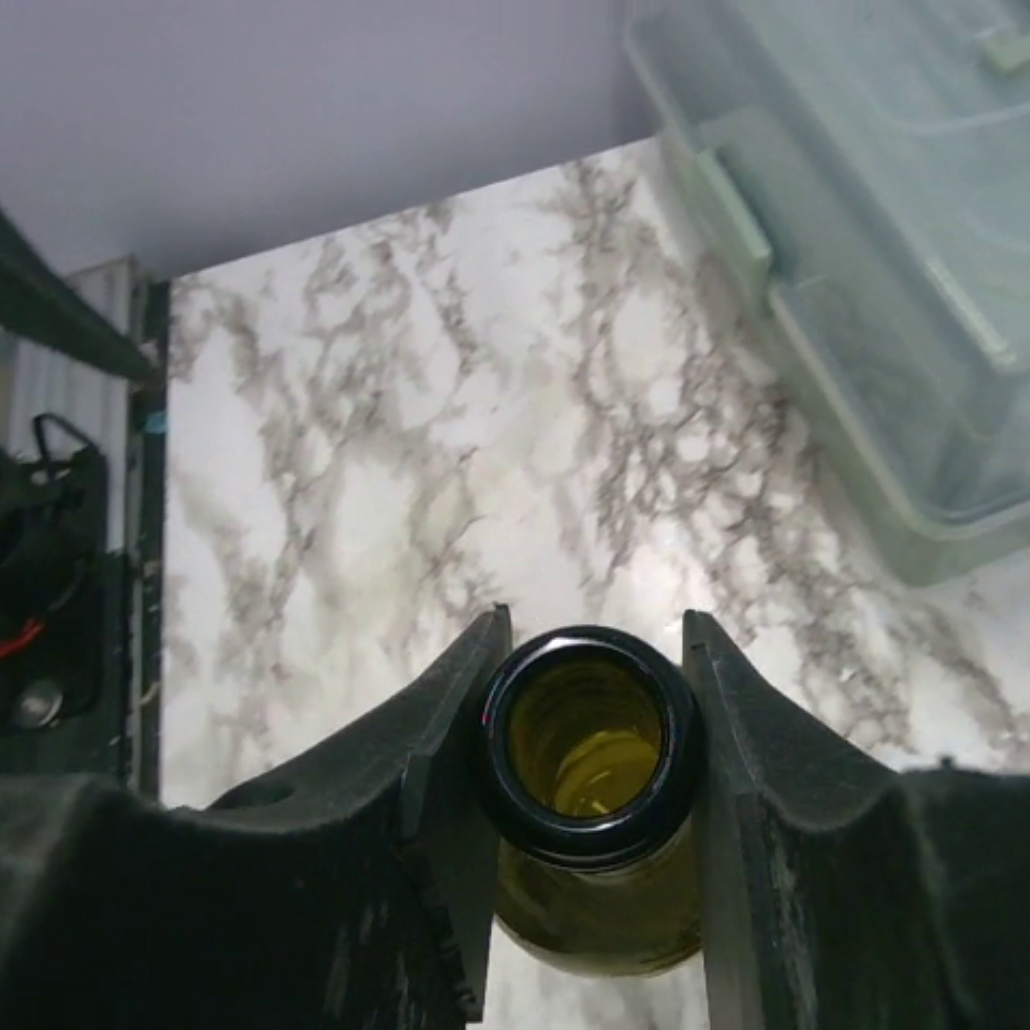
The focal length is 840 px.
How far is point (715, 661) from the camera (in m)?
0.115
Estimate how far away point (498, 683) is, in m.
0.114
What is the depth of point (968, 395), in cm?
33.0
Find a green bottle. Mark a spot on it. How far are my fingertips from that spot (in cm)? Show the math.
Where the fingertips would meet: pixel (604, 631), depth ≈ 14.9 cm
Green bottle: pixel (591, 771), depth ≈ 13.1 cm
Ahead = object depth - fingertip depth = 13.1 - 14.9 = -1.8 cm
Right of the fingertips ≈ -0.1 cm
Down from the fingertips ≈ 2.0 cm
Straight-line distance = √(ahead² + right² + down²) = √((-1.8)² + (-0.1)² + 2.0²) = 2.7 cm
